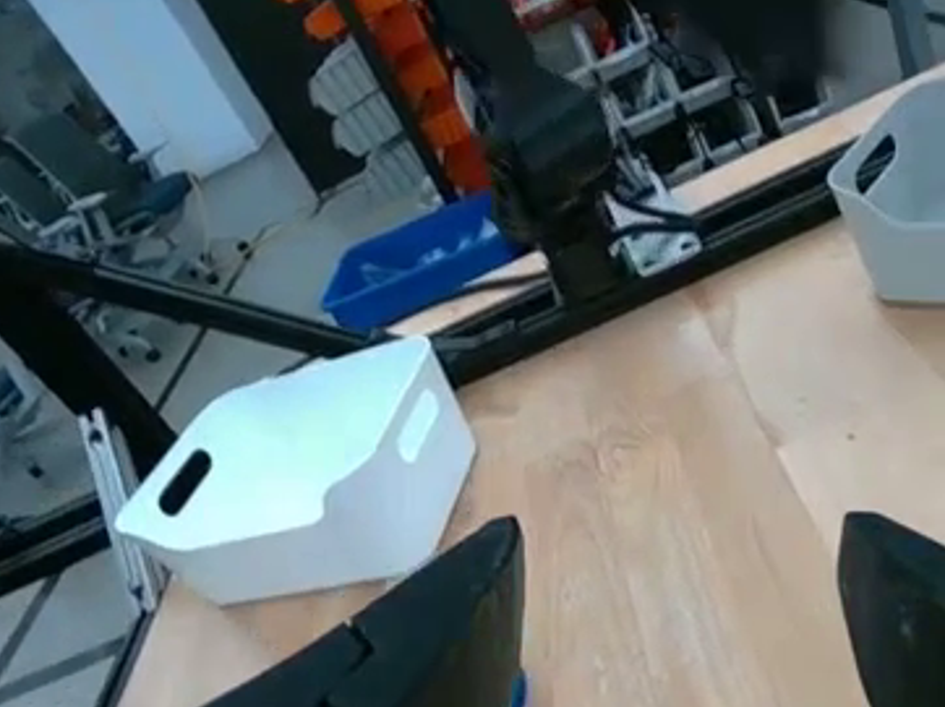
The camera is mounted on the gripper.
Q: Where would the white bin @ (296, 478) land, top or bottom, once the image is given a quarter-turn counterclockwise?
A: bottom
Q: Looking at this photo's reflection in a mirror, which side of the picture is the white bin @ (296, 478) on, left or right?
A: right
